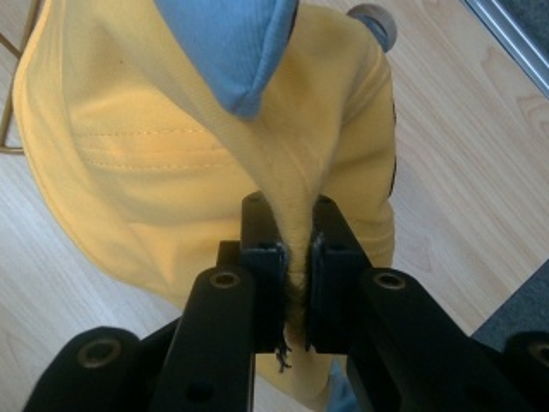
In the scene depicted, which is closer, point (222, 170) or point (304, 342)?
point (304, 342)

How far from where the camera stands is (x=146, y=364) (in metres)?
0.062

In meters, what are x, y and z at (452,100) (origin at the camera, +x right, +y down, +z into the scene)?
(0.154, -0.092, 0.336)

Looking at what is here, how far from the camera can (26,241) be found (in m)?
0.278

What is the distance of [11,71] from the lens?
0.288 meters

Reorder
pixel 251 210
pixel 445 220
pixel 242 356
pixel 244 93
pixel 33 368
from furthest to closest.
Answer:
pixel 445 220 → pixel 33 368 → pixel 251 210 → pixel 244 93 → pixel 242 356

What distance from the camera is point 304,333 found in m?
0.089

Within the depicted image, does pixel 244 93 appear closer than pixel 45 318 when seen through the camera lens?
Yes

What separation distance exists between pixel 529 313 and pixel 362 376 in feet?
3.902

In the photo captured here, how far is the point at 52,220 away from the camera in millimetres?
282

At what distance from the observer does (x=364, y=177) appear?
0.148 metres

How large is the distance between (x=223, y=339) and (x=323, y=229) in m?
0.039

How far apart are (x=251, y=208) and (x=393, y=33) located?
0.305 m

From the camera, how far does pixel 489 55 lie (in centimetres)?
34.5

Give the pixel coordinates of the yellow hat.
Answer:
(143, 146)

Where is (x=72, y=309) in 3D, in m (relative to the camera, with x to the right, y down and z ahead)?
(-0.157, 0.081, 0.278)

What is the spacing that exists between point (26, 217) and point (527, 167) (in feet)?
1.385

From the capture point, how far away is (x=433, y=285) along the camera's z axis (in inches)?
12.56
